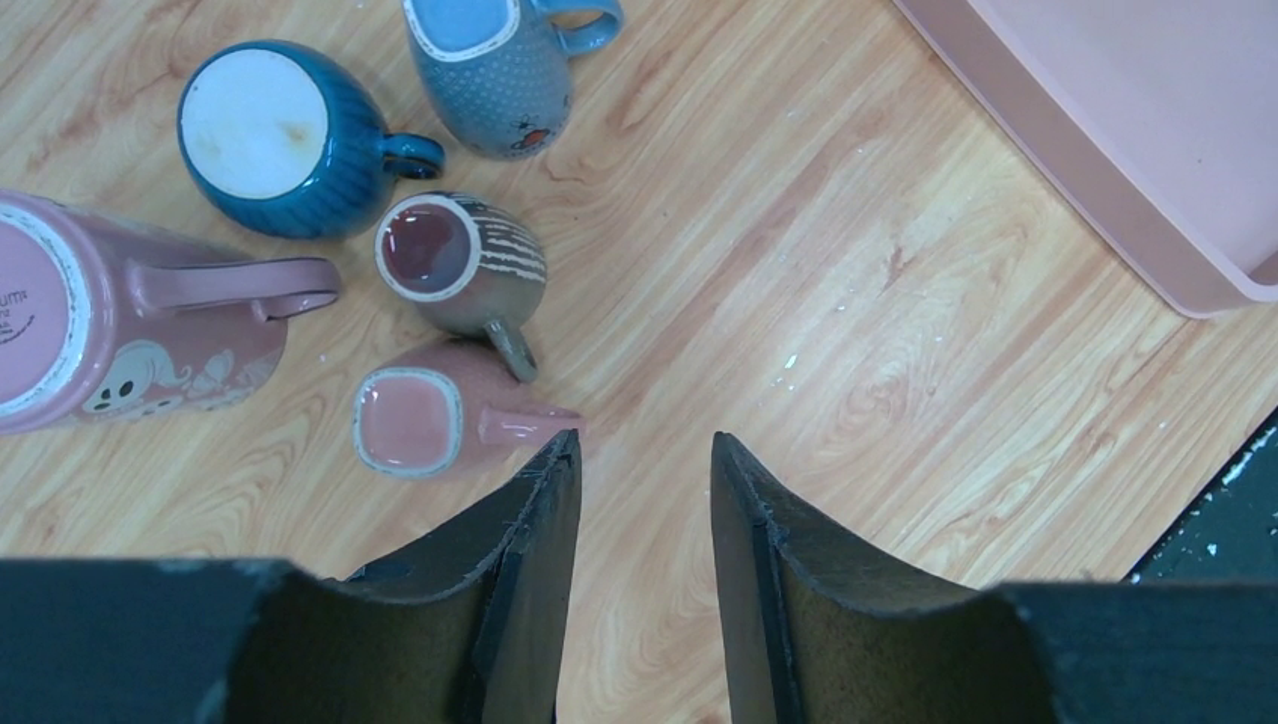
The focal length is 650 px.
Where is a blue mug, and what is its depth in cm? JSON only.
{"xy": [294, 159], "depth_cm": 27.2}
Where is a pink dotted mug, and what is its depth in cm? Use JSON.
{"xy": [143, 328], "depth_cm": 23.8}
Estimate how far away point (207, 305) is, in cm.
25.7
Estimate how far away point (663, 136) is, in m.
0.34
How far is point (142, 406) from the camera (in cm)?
26.1
